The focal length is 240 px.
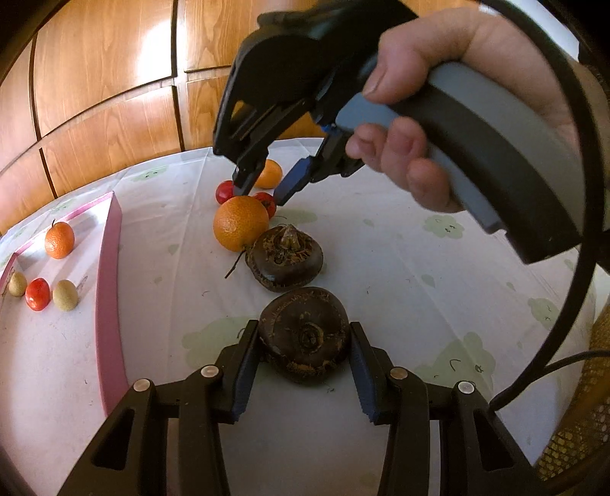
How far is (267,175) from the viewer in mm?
238

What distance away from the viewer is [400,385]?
6.7cm

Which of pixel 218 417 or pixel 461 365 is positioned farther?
pixel 461 365

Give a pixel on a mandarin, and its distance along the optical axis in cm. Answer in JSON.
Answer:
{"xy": [240, 227], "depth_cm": 15.4}

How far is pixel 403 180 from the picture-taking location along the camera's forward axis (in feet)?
0.230

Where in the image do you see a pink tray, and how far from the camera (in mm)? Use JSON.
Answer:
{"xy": [109, 305], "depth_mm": 106}

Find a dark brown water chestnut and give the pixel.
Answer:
(305, 343)

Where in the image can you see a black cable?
(550, 340)

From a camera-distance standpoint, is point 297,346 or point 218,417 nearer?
point 218,417

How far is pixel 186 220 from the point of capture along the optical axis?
199 mm

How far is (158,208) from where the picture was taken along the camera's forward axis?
0.215m

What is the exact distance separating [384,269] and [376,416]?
0.121 meters

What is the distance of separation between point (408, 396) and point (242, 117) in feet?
0.487

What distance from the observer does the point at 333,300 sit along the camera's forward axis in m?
0.112

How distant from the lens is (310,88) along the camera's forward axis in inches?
3.51

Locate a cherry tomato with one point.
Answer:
[37,294]

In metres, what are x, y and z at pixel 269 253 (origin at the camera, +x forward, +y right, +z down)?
(0.139, -0.020, -0.008)

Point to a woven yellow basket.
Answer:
[580, 420]

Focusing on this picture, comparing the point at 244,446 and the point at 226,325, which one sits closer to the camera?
the point at 244,446

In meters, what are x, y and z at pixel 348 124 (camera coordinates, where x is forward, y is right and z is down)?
(0.085, 0.019, -0.060)

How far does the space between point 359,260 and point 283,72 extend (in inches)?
5.30

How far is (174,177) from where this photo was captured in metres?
0.277

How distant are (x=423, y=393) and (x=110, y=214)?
0.830 feet
